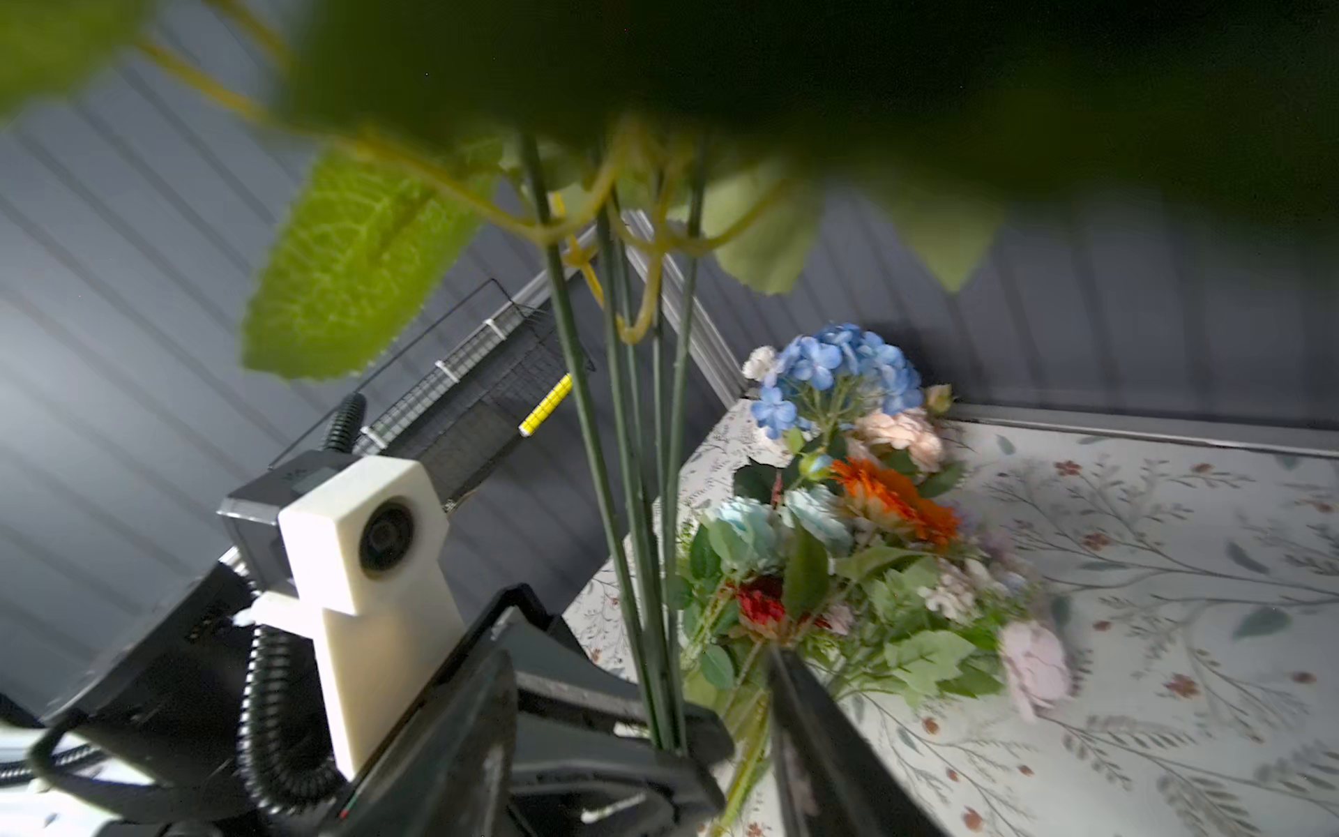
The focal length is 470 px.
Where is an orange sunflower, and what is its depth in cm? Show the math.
Pixel: (886, 498)
Edge pixels: (880, 527), (907, 477)
Apparent size = sqrt((907 - 880)**2 + (527 - 477)**2) = 57 px
True size ~ 4.5 cm
Distance from the camera = focal length * true size / apparent size = 470 * 4.5 / 57 = 37.1 cm
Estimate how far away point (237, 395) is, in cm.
56.0
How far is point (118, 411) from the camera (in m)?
0.512
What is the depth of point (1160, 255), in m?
0.343
